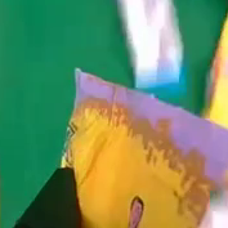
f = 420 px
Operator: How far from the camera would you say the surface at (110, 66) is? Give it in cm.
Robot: 27.0 cm
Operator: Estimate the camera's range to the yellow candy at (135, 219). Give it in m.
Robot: 0.070 m
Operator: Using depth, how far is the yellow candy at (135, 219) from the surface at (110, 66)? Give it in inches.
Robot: 8.1 in
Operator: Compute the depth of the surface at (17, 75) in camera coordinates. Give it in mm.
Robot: 251 mm
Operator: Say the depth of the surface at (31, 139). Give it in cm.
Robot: 25.3 cm
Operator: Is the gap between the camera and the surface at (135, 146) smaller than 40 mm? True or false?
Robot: false
